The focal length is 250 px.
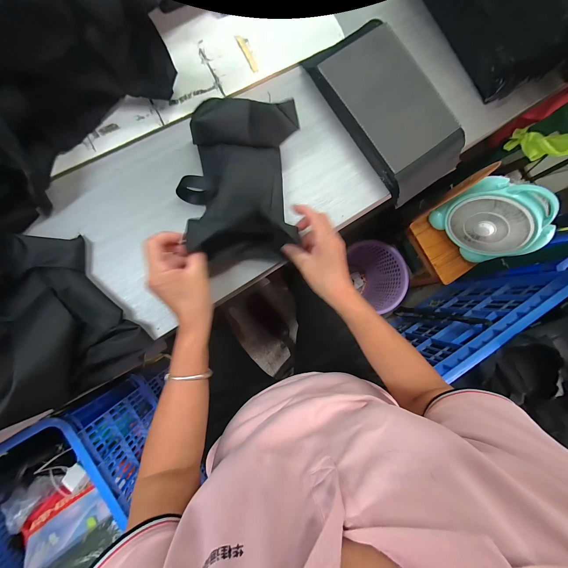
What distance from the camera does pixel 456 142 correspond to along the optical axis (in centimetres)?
42.7

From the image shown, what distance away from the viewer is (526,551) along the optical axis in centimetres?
14.3

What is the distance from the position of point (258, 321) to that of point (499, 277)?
3.044 feet

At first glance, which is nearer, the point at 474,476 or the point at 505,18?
the point at 474,476

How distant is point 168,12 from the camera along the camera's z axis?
409 mm

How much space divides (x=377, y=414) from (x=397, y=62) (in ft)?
1.77

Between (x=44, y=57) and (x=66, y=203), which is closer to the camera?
(x=44, y=57)

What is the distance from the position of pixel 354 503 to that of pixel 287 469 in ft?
0.24

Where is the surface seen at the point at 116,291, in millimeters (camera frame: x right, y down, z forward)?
(-266, 12, 393)

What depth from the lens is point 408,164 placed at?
1.363ft

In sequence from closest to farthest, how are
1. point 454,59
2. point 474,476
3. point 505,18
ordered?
point 474,476 < point 505,18 < point 454,59

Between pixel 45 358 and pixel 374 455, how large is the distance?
1.302 ft

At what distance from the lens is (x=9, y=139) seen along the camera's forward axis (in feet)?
1.00

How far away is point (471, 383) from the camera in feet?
1.95

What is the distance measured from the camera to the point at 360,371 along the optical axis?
46.9 cm

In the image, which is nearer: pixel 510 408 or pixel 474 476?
pixel 474 476

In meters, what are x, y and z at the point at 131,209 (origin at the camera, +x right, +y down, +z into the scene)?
(-0.252, -0.123, 0.406)

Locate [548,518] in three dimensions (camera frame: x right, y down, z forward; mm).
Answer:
(164, 145, 153)

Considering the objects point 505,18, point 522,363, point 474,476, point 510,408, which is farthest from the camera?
point 522,363

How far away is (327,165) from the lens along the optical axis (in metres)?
0.44

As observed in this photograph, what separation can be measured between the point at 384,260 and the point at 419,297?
12.08 inches

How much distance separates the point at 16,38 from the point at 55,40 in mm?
38

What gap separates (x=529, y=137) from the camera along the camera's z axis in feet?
1.83
